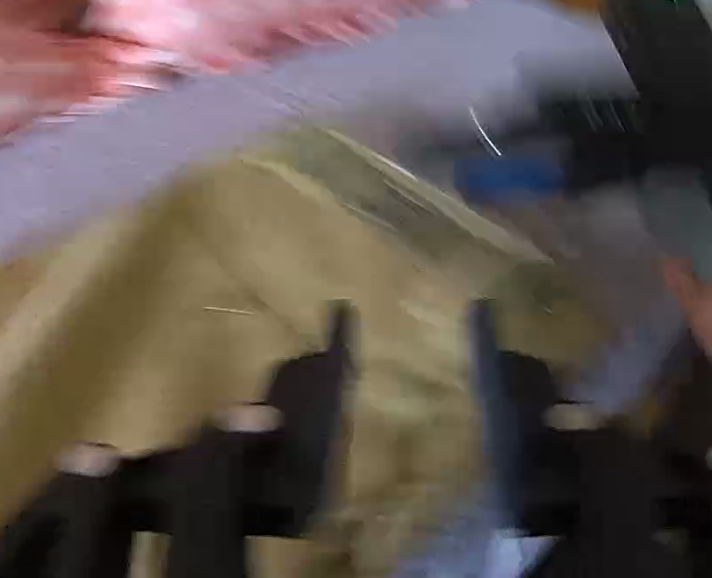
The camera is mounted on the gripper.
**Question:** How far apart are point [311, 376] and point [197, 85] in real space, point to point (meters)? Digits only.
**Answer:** 0.404

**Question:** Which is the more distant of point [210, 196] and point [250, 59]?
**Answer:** point [250, 59]

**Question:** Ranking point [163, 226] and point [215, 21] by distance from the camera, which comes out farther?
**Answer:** point [215, 21]

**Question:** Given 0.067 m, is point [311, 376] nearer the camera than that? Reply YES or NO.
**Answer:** NO

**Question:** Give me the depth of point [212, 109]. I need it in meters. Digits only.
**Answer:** 0.396

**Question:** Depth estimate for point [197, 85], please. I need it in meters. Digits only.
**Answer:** 0.431

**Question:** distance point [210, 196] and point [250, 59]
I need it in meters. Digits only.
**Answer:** 0.245

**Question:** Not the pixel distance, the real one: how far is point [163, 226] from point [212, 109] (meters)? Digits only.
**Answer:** 0.169

